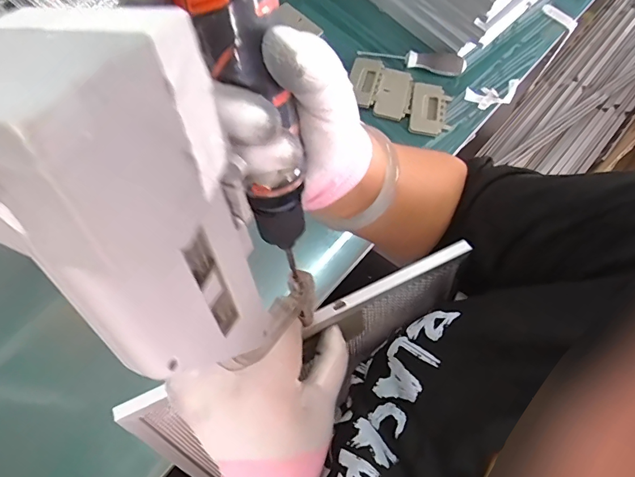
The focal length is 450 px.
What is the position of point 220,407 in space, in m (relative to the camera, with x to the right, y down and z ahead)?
(-0.061, 0.106, 0.282)

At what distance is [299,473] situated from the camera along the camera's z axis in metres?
0.30

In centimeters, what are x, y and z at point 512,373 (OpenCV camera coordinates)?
(11.3, 7.8, 25.9)

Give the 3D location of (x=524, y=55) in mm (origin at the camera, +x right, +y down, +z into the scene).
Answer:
(369, -327, 801)

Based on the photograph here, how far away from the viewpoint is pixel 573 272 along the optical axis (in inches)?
10.53

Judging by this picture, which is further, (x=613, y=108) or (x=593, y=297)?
(x=613, y=108)

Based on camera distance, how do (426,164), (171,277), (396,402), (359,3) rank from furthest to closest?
(359,3), (426,164), (396,402), (171,277)

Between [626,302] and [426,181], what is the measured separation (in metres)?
0.17

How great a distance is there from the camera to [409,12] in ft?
2.24

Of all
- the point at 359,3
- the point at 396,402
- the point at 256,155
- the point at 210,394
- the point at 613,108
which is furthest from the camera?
the point at 613,108

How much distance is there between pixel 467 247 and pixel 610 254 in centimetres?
10.5

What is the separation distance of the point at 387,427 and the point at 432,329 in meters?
0.08

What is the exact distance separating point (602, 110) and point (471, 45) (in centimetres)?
37.1

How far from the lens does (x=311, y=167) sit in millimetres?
236

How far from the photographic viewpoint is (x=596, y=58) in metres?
0.87

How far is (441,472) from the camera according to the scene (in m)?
0.26

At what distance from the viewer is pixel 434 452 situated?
27.5 cm

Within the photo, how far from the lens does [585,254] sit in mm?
265

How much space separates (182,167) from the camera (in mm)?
125

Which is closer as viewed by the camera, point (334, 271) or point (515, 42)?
point (334, 271)

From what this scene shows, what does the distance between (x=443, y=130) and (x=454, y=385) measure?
426 mm

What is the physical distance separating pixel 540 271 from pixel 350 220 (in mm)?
128

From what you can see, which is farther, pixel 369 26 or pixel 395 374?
pixel 369 26
